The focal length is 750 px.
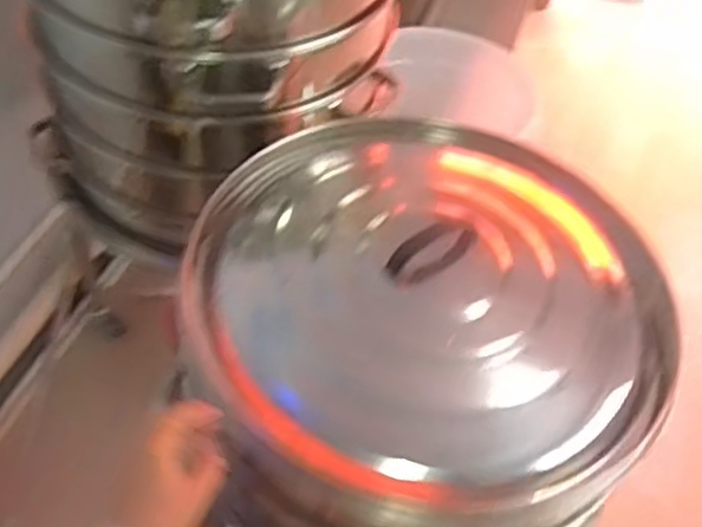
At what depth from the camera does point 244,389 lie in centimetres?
62.2

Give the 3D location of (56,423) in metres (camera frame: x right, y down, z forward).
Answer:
(-0.568, 0.309, 1.380)

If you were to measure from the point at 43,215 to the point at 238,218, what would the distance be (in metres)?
0.625

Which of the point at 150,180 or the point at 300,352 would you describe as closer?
the point at 300,352

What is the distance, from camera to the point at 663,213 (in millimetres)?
2204

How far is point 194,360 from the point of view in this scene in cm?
67.0

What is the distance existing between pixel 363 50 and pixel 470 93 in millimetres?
650

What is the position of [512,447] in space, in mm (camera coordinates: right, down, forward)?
(142, 165, 682)

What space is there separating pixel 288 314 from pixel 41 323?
0.777m

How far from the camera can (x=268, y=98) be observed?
849 mm

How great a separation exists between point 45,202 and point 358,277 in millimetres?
711

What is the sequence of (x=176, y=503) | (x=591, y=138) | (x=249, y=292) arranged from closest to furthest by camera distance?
(x=176, y=503)
(x=249, y=292)
(x=591, y=138)

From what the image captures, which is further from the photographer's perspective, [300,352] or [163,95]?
[163,95]

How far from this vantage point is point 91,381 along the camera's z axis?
1.427 meters

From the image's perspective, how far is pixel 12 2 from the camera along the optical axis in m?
0.950

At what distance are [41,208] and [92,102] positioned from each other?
1.018 ft

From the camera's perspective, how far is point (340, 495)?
32.48 inches

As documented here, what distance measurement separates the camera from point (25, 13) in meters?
0.963

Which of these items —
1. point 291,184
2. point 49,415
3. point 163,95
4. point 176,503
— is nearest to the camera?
point 176,503

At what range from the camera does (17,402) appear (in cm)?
135.3

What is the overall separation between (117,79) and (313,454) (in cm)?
58.1

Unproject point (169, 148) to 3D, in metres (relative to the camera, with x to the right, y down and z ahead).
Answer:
(-0.259, -0.164, 1.045)

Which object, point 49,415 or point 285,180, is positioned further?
point 49,415
